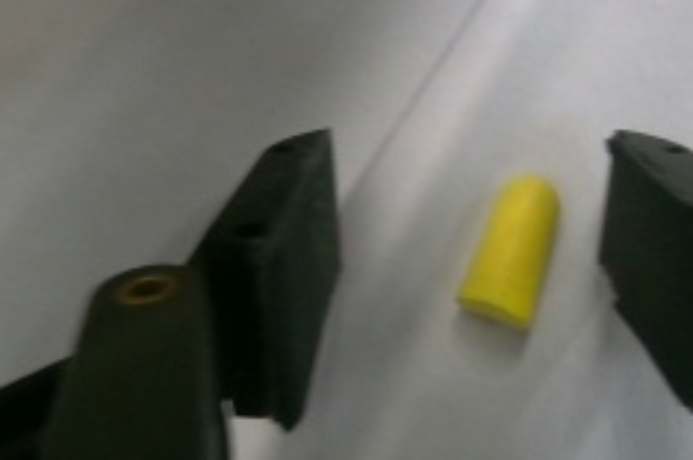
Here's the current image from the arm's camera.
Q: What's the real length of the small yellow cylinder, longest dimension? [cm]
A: 2.4
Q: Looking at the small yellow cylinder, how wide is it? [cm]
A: 1.1
